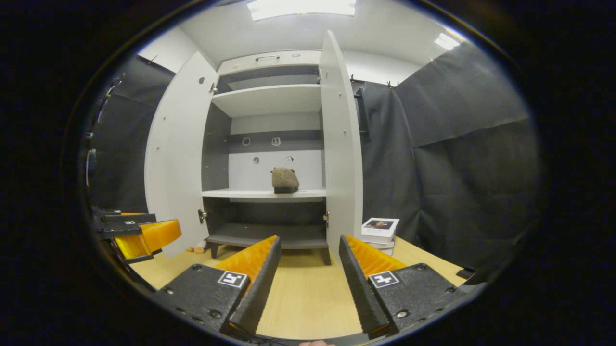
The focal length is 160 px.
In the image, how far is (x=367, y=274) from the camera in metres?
0.077

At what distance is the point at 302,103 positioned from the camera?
64.1 centimetres

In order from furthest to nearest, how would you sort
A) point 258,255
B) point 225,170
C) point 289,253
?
point 225,170 → point 289,253 → point 258,255

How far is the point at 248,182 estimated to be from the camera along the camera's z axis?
75.4 centimetres

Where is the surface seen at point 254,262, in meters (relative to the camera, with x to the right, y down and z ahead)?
(-0.041, 0.073, 0.095)

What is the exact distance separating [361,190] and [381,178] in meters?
0.946

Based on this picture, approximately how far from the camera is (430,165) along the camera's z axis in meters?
0.853

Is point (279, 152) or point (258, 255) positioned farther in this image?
point (279, 152)

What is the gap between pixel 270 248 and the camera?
12.3 centimetres

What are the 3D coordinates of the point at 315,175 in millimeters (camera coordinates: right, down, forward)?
(35, -10, 759)

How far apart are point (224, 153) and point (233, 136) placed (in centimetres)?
13.2

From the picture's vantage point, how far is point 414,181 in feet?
3.294

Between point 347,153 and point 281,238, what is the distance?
429 millimetres

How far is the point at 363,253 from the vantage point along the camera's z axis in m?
0.107

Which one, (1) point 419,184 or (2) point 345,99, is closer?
(2) point 345,99

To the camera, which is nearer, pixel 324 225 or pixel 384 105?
pixel 324 225

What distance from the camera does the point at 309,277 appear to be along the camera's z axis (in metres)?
0.402

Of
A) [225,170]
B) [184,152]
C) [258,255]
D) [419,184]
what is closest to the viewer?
[258,255]

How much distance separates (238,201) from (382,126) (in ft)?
3.767

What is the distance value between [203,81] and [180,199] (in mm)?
501

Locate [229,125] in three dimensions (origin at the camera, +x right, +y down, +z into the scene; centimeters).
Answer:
(-43.4, -32.2, 72.1)

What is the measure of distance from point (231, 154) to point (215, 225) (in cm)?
43.1

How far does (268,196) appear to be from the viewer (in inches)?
18.35
